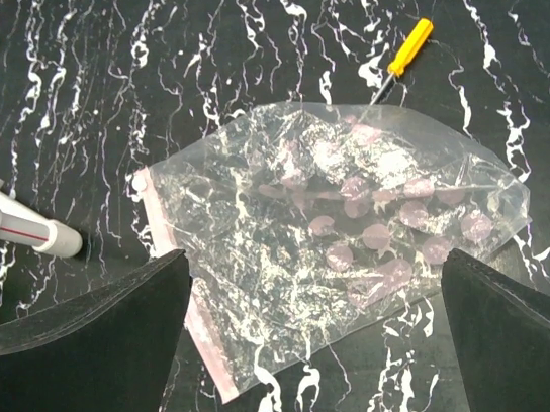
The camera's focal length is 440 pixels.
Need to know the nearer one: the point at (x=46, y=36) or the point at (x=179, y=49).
The point at (x=179, y=49) is closer to the camera.
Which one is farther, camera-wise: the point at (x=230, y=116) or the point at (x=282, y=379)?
The point at (x=230, y=116).
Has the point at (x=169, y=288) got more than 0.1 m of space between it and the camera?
Yes
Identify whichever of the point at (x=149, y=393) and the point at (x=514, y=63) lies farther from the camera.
It would be the point at (x=514, y=63).
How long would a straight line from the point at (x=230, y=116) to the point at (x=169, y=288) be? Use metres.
Approximately 0.415 m.
